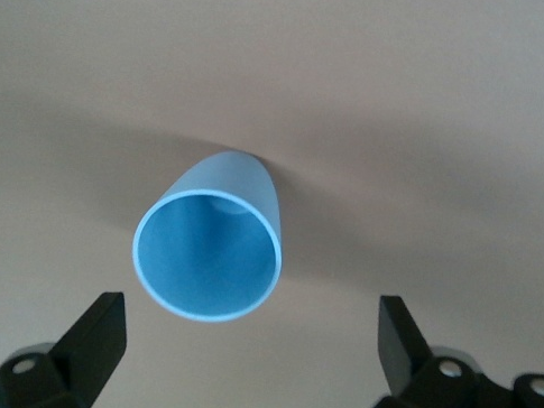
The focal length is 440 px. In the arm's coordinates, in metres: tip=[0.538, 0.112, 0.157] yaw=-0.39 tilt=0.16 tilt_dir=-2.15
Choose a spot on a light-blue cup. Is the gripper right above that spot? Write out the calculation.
Light-blue cup: at (208, 241)
Going straight down, the gripper lands at: (267, 219)
Gap right in the picture ~ -0.044 m
Gap up in the picture ~ -0.040 m
Picture right, in the arm's axes = (cos(yaw), sin(yaw)) = (cos(-0.39), sin(-0.39)) = (0.925, -0.380)
Picture up, in the arm's axes = (-sin(yaw), cos(yaw)) = (0.380, 0.925)
Move = gap right * picture right + gap up * picture up = -0.044 * (0.925, -0.380) + (-0.040) * (0.380, 0.925) = (-0.056, -0.020) m
Target = tip + move = (0.538, 0.112) + (-0.056, -0.020) = (0.482, 0.092) m
Distance to move = sqrt((-0.056)**2 + (-0.020)**2) = 0.059 m
Lined up (within 0.02 m)? 0.059 >= 0.02, so no
